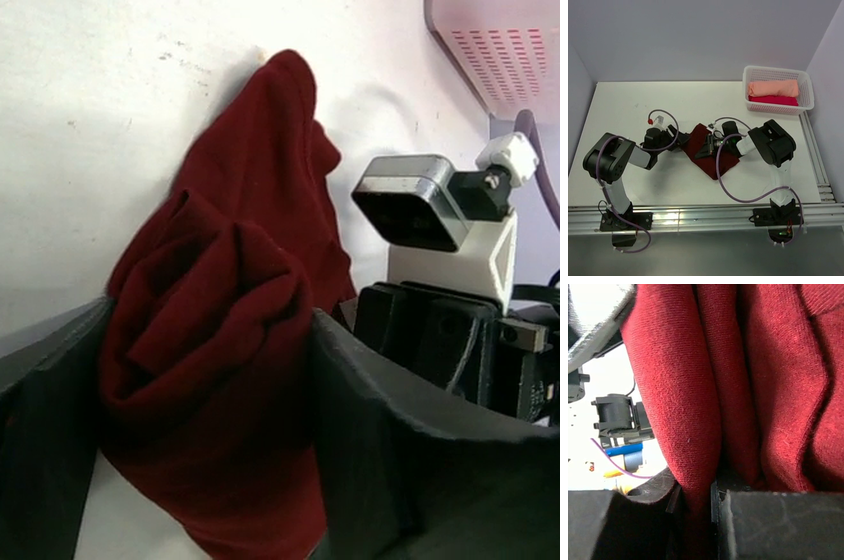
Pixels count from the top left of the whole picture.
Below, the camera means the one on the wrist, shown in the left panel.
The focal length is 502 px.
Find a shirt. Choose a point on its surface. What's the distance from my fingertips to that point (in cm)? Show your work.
Where the fingertips would meet: pixel (208, 316), depth ≈ 14.9 cm
Shirt: pixel (243, 204), depth ≈ 18.6 cm
Forward = object depth - fingertip depth = 18.6 - 14.9 = 3.7 cm
Right of the fingertips ≈ 1.2 cm
Down from the fingertips ≈ -3.7 cm
Distance = sqrt(forward^2 + right^2 + down^2) = sqrt(3.7^2 + 1.2^2 + (-3.7)^2) = 5.4 cm
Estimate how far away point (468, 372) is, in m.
0.199
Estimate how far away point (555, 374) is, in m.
0.241
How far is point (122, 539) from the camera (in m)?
0.158
